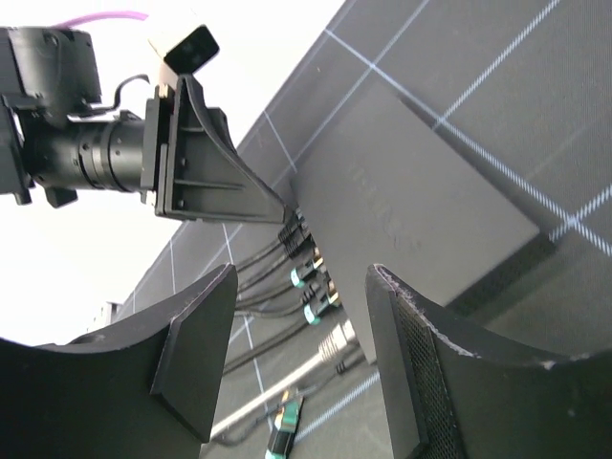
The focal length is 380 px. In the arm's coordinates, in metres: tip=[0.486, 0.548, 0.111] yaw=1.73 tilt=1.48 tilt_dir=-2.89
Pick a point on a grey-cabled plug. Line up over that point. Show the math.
Grey-cabled plug: pixel (337, 344)
Spot straight below the gripper: (412, 324)
Error right in the image ≈ -0.042 m
Error up in the image ≈ -0.005 m
Image right, in the arm's axes = (cos(yaw), sin(yaw)) = (cos(1.73), sin(1.73)) = (-0.159, 0.987)
Image up, in the arm's axes = (-sin(yaw), cos(yaw)) = (-0.987, -0.159)
Move = error right * image right + error up * image up = -0.042 * (-0.159, 0.987) + (-0.005) * (-0.987, -0.159) = (0.012, -0.041) m
Target = tip + move = (0.486, 0.548) + (0.012, -0.041) = (0.498, 0.507) m
Length of the move = sqrt(0.012^2 + (-0.041)^2) = 0.043 m
Lined up to begin with (within 0.02 m)? 0.043 >= 0.02, so no
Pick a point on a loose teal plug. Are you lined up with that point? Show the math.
Loose teal plug: pixel (284, 430)
Spot straight below the gripper: (412, 324)
Error right in the image ≈ -0.097 m
Error up in the image ≈ -0.046 m
Image right, in the arm's axes = (cos(yaw), sin(yaw)) = (cos(1.73), sin(1.73)) = (-0.159, 0.987)
Image up, in the arm's axes = (-sin(yaw), cos(yaw)) = (-0.987, -0.159)
Move = error right * image right + error up * image up = -0.097 * (-0.159, 0.987) + (-0.046) * (-0.987, -0.159) = (0.061, -0.088) m
Target = tip + move = (0.486, 0.548) + (0.061, -0.088) = (0.547, 0.460) m
Length of the move = sqrt(0.061^2 + (-0.088)^2) = 0.107 m
Lined up (within 0.02 m)? 0.107 >= 0.02, so no
